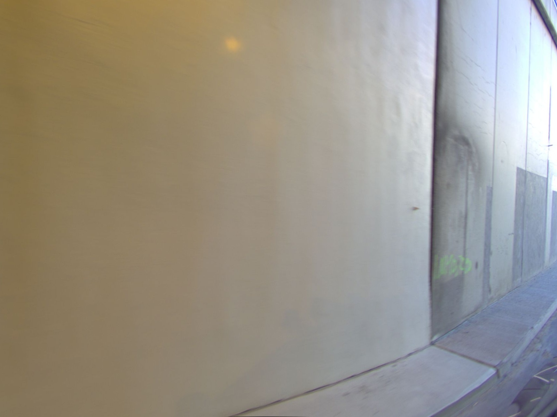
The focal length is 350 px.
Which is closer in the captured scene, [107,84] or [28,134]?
[28,134]

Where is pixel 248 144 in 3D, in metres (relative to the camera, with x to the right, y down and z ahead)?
(-0.21, -0.41, 2.30)

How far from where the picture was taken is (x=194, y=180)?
83.2 inches

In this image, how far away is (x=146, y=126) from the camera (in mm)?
1983

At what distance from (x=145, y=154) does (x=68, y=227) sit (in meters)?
0.56

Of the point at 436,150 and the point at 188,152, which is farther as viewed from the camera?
the point at 436,150

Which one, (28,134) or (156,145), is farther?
(156,145)

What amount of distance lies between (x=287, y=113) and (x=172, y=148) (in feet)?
2.82

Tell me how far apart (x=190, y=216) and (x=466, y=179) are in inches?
135

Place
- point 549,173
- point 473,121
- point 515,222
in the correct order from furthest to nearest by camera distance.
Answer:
point 549,173 → point 515,222 → point 473,121

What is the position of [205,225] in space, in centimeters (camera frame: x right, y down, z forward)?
(-46, 10, 215)

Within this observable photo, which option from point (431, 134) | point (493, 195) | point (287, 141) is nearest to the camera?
point (287, 141)

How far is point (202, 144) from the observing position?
7.11ft

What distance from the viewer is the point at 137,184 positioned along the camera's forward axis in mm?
1964

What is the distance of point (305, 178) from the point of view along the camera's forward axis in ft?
8.37

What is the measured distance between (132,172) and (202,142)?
17.5 inches

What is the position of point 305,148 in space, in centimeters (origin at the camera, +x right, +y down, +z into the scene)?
(19, -42, 255)

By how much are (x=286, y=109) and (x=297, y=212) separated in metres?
0.71

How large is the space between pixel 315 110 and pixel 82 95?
1515 millimetres

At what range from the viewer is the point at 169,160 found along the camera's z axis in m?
2.05

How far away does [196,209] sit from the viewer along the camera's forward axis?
2.13 meters

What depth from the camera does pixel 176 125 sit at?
2064 millimetres

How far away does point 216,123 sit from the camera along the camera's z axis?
2.19m
